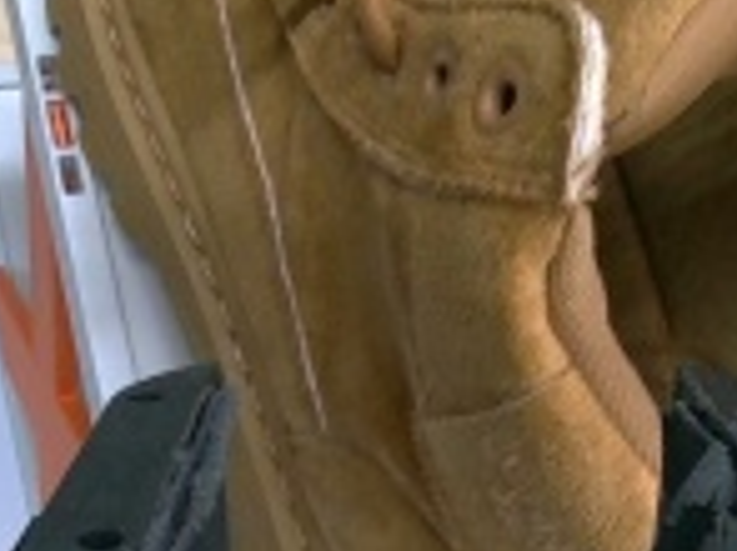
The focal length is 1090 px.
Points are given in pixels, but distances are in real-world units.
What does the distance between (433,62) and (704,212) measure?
0.088 meters

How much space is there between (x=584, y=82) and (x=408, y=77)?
38mm

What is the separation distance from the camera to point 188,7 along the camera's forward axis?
0.232m

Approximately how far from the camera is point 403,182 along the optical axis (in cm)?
15.5

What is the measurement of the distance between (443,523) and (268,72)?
0.316 feet

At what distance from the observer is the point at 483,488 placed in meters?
0.146

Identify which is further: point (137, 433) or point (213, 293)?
point (213, 293)

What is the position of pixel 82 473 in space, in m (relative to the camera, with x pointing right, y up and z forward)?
(-0.023, -0.016, 0.085)

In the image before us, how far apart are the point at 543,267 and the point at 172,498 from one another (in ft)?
0.217

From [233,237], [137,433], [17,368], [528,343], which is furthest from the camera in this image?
[17,368]

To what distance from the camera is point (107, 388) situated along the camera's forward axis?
249 mm

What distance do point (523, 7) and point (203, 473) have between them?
0.079 m

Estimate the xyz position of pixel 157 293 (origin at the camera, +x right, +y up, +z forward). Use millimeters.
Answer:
(-50, -5, 260)

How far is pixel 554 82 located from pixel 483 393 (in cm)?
4.0

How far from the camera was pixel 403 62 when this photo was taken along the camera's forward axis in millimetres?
166

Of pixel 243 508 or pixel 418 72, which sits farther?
pixel 243 508

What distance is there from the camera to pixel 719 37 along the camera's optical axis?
5.54 inches

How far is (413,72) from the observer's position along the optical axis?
0.533ft

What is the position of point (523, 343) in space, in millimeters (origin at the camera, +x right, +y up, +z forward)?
(19, -9, 135)

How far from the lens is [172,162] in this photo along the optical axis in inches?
9.32

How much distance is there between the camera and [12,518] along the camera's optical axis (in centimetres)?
39.0

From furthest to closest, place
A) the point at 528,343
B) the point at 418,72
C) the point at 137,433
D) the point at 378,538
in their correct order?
the point at 378,538 > the point at 418,72 > the point at 528,343 > the point at 137,433

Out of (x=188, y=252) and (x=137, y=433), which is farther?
(x=188, y=252)
